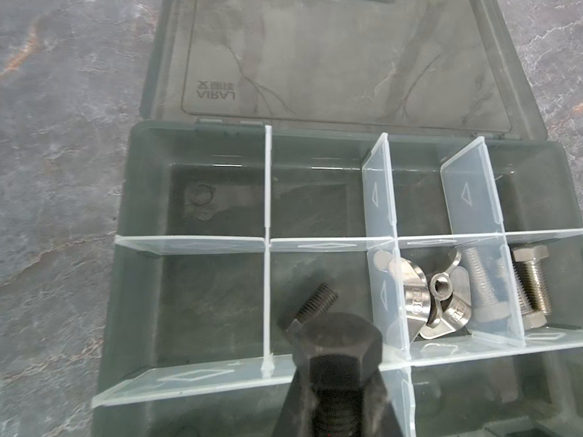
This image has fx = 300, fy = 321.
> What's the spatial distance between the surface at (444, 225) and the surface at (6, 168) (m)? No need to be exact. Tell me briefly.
About 0.31 m, straight-line.
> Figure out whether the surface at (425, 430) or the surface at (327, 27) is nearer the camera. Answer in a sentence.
It's the surface at (425, 430).
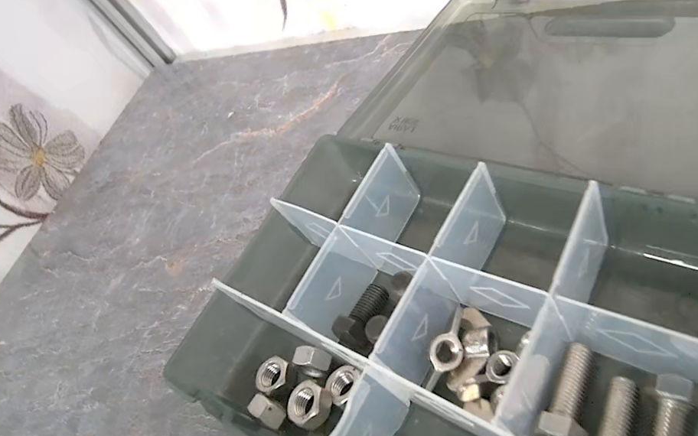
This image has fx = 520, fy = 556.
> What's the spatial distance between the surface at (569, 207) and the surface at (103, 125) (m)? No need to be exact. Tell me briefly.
About 0.69 m, straight-line.
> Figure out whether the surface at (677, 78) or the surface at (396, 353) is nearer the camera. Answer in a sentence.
It's the surface at (396, 353).
